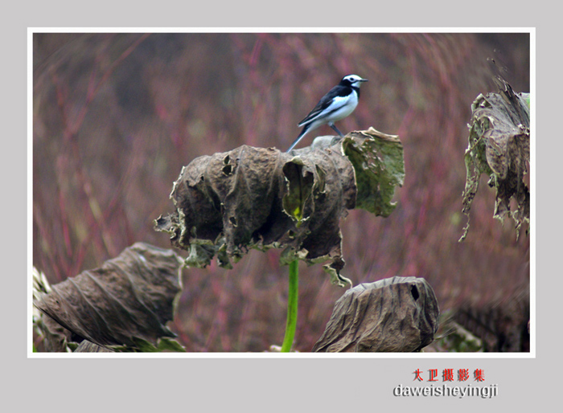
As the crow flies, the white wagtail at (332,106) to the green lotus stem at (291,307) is 0.3 m.
